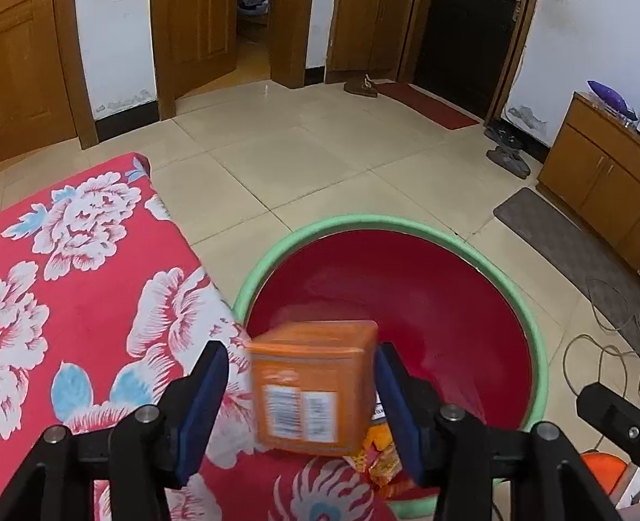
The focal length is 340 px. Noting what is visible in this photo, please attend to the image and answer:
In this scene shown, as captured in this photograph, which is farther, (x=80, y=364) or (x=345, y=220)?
(x=345, y=220)

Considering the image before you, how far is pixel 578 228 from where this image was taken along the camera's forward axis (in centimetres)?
132.6

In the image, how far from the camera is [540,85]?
1.570m

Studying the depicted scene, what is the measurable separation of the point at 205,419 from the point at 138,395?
0.343 ft

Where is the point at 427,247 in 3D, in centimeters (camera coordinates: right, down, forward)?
(9.9, -1.2, 29.8)

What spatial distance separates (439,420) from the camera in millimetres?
74

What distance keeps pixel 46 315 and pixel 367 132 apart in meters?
1.675

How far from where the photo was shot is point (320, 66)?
6.598ft

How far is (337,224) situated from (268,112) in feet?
5.313

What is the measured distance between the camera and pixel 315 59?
6.388 ft

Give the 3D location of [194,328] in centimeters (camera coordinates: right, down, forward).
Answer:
(-7.5, 4.0, 18.7)

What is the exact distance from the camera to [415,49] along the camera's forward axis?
2.235 m

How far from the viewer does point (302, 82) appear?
2.000 metres

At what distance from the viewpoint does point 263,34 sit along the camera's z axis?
276.2 centimetres

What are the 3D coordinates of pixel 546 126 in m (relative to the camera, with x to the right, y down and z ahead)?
(1.474, -0.861, 1.672)

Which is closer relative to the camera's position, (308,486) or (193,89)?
(308,486)

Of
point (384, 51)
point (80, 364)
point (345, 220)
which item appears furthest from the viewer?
point (384, 51)

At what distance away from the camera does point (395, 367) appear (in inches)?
3.98

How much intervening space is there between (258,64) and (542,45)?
212.5 cm

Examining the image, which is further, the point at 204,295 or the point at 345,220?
the point at 345,220

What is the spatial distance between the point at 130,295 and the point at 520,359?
298 millimetres

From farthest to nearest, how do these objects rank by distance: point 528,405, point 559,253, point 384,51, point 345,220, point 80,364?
point 384,51, point 559,253, point 345,220, point 528,405, point 80,364

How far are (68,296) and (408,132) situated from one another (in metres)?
1.810
